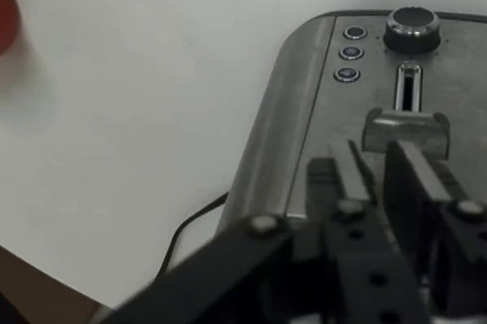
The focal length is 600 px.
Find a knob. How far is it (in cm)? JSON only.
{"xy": [410, 36], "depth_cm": 28.6}
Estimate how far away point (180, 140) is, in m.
0.44
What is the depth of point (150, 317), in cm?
9.5
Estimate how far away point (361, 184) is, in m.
0.14
